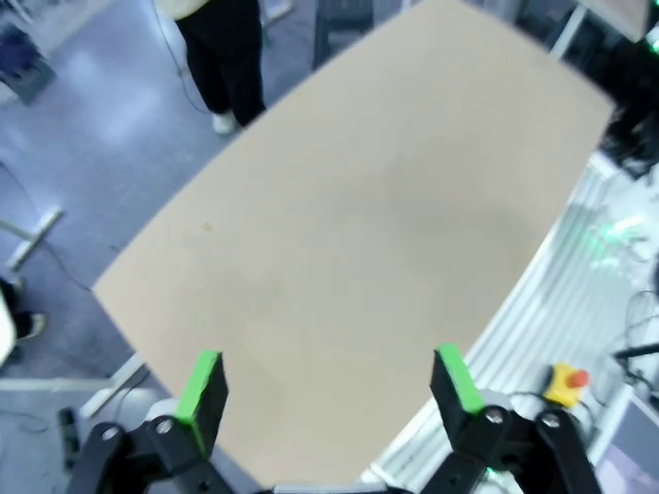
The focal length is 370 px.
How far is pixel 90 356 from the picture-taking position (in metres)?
1.480

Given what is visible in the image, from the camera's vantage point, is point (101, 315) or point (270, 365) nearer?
point (270, 365)

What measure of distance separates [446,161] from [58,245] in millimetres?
1941

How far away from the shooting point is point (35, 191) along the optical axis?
1.755 metres

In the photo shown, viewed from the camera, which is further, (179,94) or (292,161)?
(179,94)

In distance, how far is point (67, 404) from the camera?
1406 mm

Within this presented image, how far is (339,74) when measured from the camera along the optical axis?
0.771m

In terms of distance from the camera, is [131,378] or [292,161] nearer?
[292,161]

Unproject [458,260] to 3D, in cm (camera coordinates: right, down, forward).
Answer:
(23.2, 1.2, 63.7)

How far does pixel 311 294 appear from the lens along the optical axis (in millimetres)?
629

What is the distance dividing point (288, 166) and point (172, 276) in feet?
0.992

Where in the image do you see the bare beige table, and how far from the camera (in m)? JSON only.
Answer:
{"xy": [351, 226], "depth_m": 0.662}

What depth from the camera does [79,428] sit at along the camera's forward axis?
1377mm

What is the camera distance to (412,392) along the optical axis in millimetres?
575

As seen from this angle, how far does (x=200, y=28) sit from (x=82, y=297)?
4.441ft

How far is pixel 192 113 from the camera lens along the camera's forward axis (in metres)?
1.835

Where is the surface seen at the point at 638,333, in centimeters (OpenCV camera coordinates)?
(80.4, 20.7, 71.0)

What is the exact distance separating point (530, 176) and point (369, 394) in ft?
1.754
